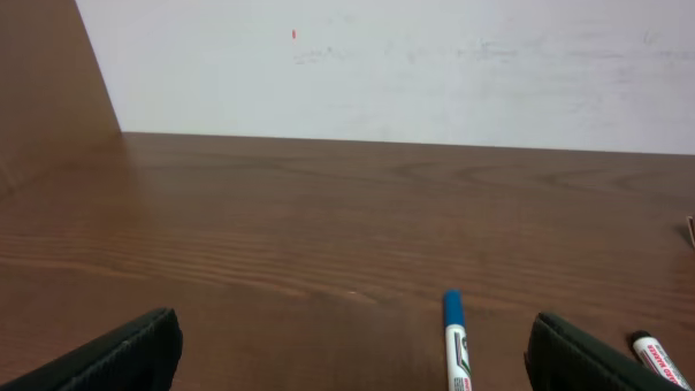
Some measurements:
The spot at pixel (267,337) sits twelve inches from the camera.
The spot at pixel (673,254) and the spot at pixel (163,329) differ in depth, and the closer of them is the spot at pixel (163,329).
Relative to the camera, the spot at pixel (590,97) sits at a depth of twenty-one inches.
